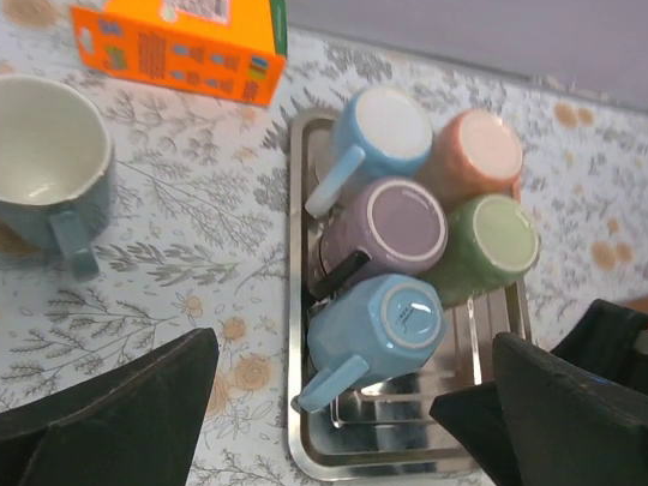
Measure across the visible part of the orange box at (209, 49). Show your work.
Actual span ~ 16.6 cm
Opposite edges: (78, 49), (286, 49)
Apparent span = 286 - 78 = 208 px
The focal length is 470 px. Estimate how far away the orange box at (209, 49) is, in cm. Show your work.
Depth = focal length * actual span / apparent span = 470 * 16.6 / 208 = 37.5 cm
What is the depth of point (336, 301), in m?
0.370
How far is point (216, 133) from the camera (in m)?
0.430
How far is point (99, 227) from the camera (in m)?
0.345
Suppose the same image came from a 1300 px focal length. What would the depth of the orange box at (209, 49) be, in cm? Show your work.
Depth = focal length * actual span / apparent span = 1300 * 16.6 / 208 = 103.8 cm
